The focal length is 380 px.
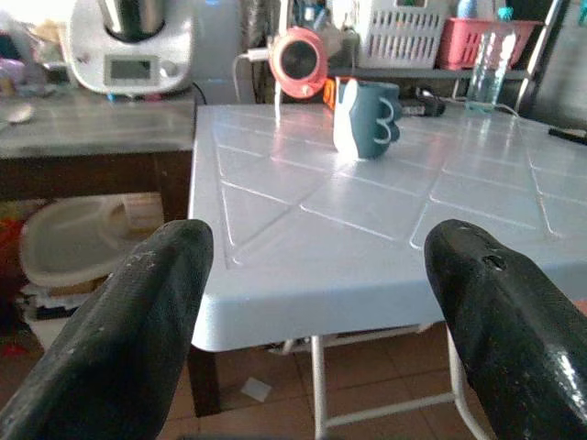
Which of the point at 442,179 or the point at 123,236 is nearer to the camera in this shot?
the point at 442,179

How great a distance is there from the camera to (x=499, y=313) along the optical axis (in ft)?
0.224

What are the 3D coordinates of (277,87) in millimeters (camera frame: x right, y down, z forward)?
(-38, -307, 868)

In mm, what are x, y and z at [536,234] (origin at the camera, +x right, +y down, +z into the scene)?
(211, 12, 322)

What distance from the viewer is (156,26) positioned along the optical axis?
887 mm

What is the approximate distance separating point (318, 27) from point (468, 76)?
0.408 metres

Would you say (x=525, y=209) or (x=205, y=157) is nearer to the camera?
(x=525, y=209)

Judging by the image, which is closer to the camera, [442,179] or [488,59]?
[442,179]

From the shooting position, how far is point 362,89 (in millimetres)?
438

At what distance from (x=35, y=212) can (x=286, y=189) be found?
1069 millimetres

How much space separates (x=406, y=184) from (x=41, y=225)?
1.111 metres

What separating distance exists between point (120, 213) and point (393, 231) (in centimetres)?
108.4

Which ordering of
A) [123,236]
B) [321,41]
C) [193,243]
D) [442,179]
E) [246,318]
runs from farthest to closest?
[123,236], [321,41], [442,179], [246,318], [193,243]

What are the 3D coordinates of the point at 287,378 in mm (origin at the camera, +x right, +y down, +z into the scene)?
(-17, 435, 1026)

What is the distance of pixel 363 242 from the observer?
297 mm

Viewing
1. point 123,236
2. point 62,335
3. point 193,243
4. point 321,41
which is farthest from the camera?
point 123,236

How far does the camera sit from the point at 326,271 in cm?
25.7

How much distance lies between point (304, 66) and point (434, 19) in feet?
1.106

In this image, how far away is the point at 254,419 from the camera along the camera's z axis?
3.008ft

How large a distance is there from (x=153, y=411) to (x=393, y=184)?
0.382 metres

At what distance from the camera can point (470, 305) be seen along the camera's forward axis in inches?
3.09

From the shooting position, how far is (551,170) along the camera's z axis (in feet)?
1.623

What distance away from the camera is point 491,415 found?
7.3 centimetres
